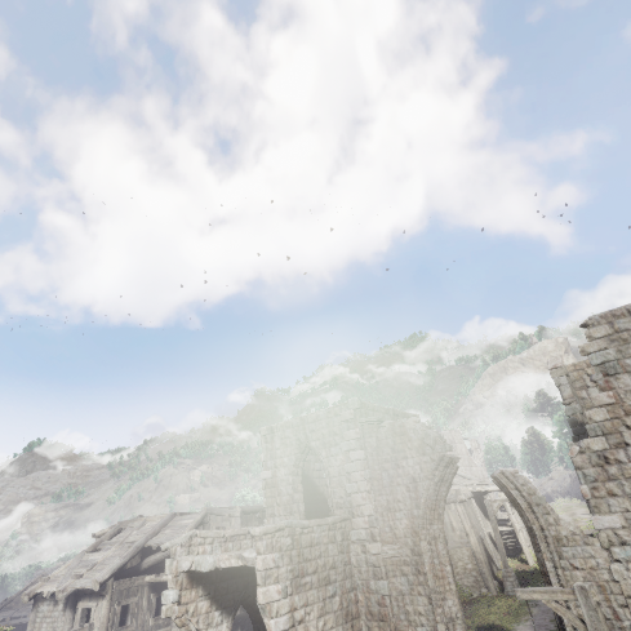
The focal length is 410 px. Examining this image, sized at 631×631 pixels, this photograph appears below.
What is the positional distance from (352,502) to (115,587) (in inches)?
535

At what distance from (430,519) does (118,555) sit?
1773cm

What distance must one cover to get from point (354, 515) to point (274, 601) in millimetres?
5008

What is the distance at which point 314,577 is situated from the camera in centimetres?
1419

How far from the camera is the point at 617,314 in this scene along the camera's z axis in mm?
13580

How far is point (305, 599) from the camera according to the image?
44.4 feet

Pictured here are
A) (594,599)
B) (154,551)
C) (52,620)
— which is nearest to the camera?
(594,599)

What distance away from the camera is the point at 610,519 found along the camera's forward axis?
39.9 ft

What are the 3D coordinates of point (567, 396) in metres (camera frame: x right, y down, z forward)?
(10.20, 3.39, 17.09)

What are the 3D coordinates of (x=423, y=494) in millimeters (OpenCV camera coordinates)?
(3964, 6685, 15326)

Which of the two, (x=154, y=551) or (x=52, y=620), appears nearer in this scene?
(x=52, y=620)

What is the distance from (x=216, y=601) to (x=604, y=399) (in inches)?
576

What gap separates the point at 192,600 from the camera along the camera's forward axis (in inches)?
544

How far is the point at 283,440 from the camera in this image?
20021 mm

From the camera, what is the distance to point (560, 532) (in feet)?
42.0

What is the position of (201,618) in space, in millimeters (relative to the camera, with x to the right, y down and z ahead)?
(-3866, 10318, 13824)

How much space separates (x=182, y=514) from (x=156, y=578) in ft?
14.6

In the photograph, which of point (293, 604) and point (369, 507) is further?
point (369, 507)

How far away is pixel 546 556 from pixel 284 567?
26.6ft

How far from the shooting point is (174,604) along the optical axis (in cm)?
1344

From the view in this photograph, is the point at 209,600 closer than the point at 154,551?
Yes

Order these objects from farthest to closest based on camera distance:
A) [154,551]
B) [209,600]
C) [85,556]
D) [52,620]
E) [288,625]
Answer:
[154,551], [85,556], [52,620], [209,600], [288,625]

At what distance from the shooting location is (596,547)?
12201 millimetres
